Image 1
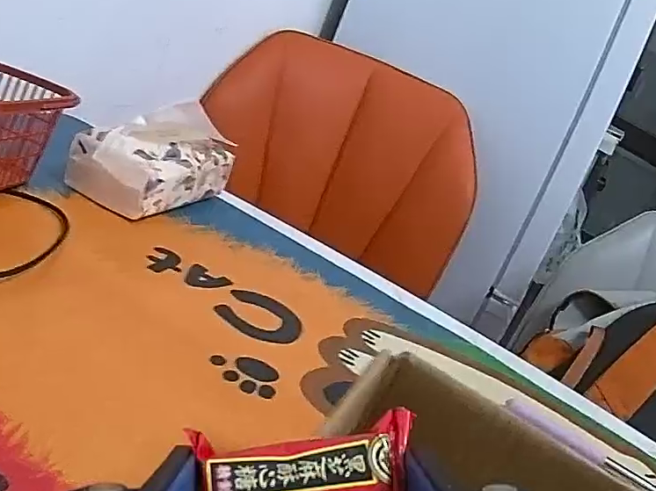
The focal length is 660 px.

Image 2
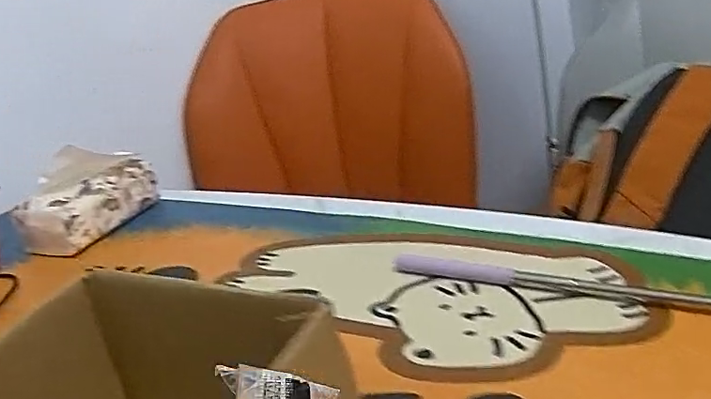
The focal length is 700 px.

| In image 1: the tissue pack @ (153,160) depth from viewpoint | 53.3 centimetres |
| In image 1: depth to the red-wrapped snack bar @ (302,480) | 13.7 centimetres |
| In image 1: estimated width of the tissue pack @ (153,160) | 8.4 centimetres |
